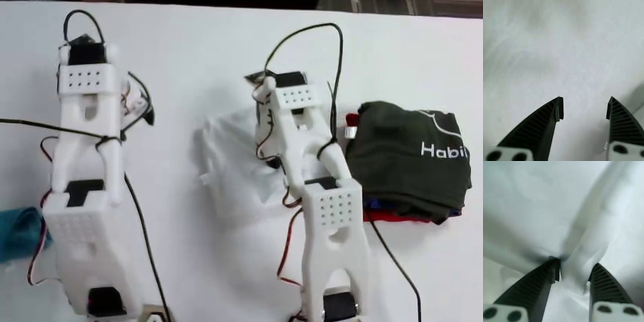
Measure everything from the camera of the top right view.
Input: Find the depth of the surface at x=537, y=134. I need it in centimetres. Tell me briefly.
Output: The camera is 9.1cm from the surface at x=537, y=134.
Input: I want to know how far the surface at x=496, y=72 is from the camera. I need it in centimetres. Tell me briefly.
Output: Around 18.7cm.
Input: Okay, how far behind the surface at x=553, y=9 does the surface at x=615, y=86 sit, in centimetres? Tell me briefly.
Output: Just about 3.5cm.
Input: Where along the depth axis is the surface at x=586, y=26, counting from the camera, in centimetres? Tell me briefly.
Output: I'd estimate 16.1cm.
Input: How much distance separates the camera from the surface at x=502, y=23, in centimetres? Tell me briefly.
Output: Roughly 16.2cm from the viewpoint.
Input: Say the depth of the surface at x=525, y=47. I need it in centimetres. Tell me briefly.
Output: Around 17.3cm.
